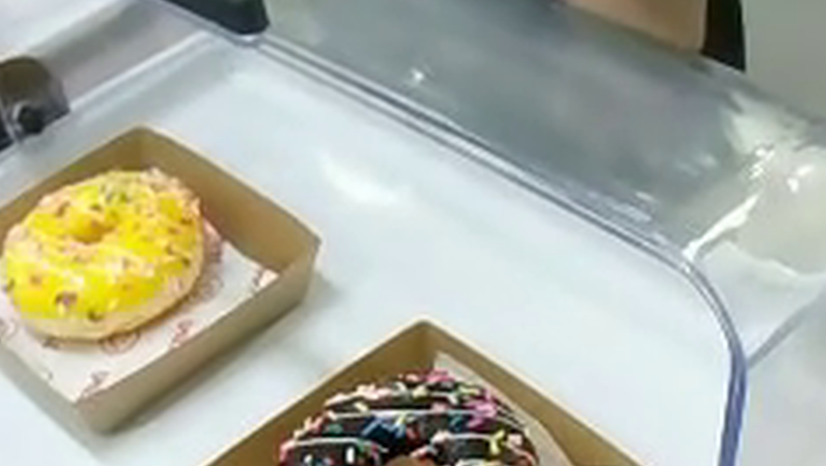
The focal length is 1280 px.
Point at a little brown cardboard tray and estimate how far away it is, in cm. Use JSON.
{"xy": [253, 285], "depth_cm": 54.2}
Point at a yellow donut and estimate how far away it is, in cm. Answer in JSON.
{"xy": [106, 254], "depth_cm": 51.6}
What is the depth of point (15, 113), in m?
0.606
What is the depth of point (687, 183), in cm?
29.1
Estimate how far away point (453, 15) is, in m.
0.340
